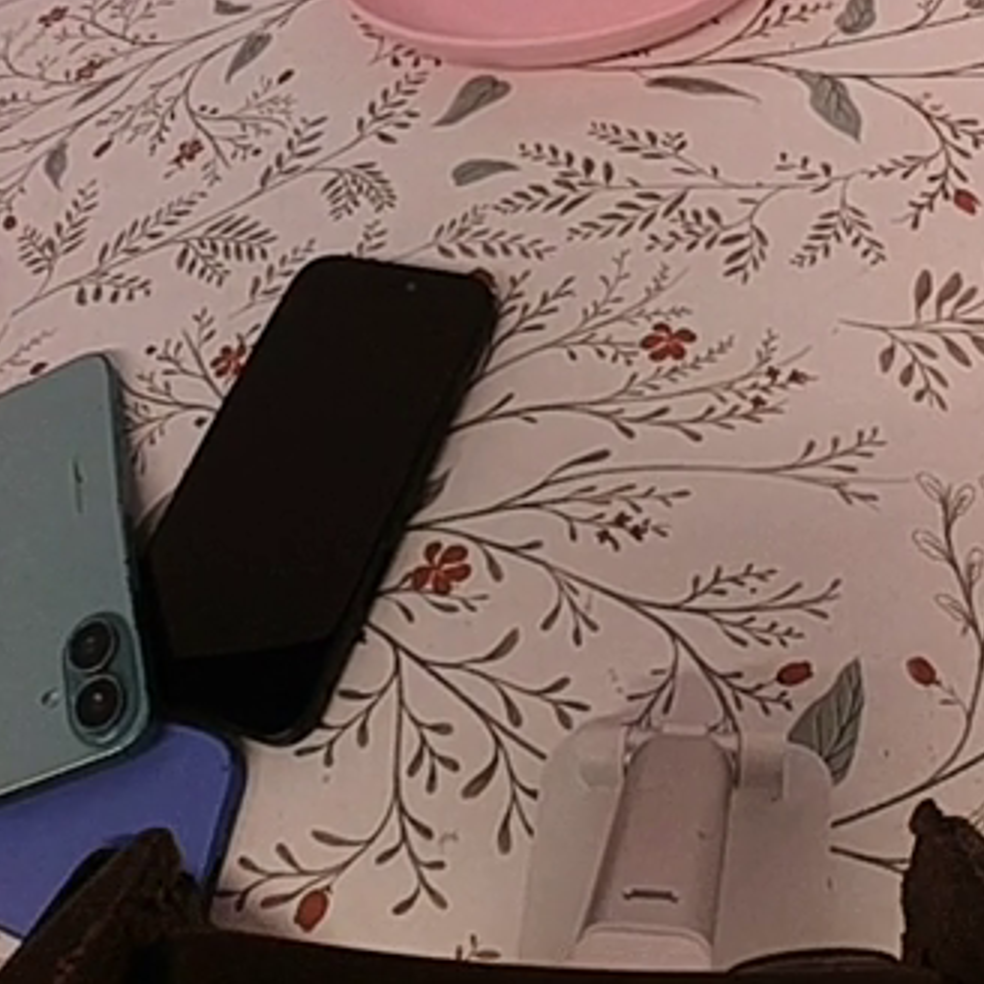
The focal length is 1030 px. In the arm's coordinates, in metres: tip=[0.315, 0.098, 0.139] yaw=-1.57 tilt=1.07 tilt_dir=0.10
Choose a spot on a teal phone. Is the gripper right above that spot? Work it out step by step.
Teal phone: pixel (43, 673)
Where the gripper would land: (632, 929)
Offset right in the picture ≈ -0.160 m
Offset up in the picture ≈ 0.066 m
Picture right, in the arm's axes = (cos(yaw), sin(yaw)) = (cos(-1.57), sin(-1.57)) = (0.001, -1.000)
Picture up, in the arm's axes = (-sin(yaw), cos(yaw)) = (1.000, 0.001)
Move = offset right × picture right + offset up × picture up = -0.160 × (0.001, -1.000) + 0.066 × (1.000, 0.001) = (0.066, 0.160) m
Goal = tip + move = (0.315, 0.098) + (0.066, 0.160) = (0.381, 0.258) m
Distance to move = √(0.066² + 0.160²) = 0.173 m
Lined up (within 0.02 m)? 0.173 ≥ 0.02, so no
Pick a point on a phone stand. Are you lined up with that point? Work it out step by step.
Phone stand: pixel (682, 844)
Where the gripper would land: (632, 929)
Offset right in the picture ≈ 0.008 m
Offset up in the picture ≈ 0.016 m
Picture right, in the arm's axes = (cos(yaw), sin(yaw)) = (cos(-1.57), sin(-1.57)) = (0.001, -1.000)
Picture up, in the arm's axes = (-sin(yaw), cos(yaw)) = (1.000, 0.001)
Move = offset right × picture right + offset up × picture up = 0.008 × (0.001, -1.000) + 0.016 × (1.000, 0.001) = (0.016, -0.008) m
Goal = tip + move = (0.315, 0.098) + (0.016, -0.008) = (0.331, 0.090) m
Distance to move = √(0.016² + (-0.008)²) = 0.018 m
Lined up (within 0.02 m)? 0.018 < 0.02, so yes
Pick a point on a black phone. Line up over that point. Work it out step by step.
Black phone: pixel (283, 523)
Where the gripper would land: (632, 929)
Offset right in the picture ≈ -0.096 m
Offset up in the picture ≈ 0.112 m
Picture right, in the arm's axes = (cos(yaw), sin(yaw)) = (cos(-1.57), sin(-1.57)) = (0.001, -1.000)
Picture up, in the arm's axes = (-sin(yaw), cos(yaw)) = (1.000, 0.001)
Move = offset right × picture right + offset up × picture up = -0.096 × (0.001, -1.000) + 0.112 × (1.000, 0.001) = (0.112, 0.096) m
Goal = tip + move = (0.315, 0.098) + (0.112, 0.096) = (0.427, 0.194) m
Distance to move = √(0.112² + 0.096²) = 0.148 m
Lined up already (within 0.02 m)? 0.148 ≥ 0.02, so no
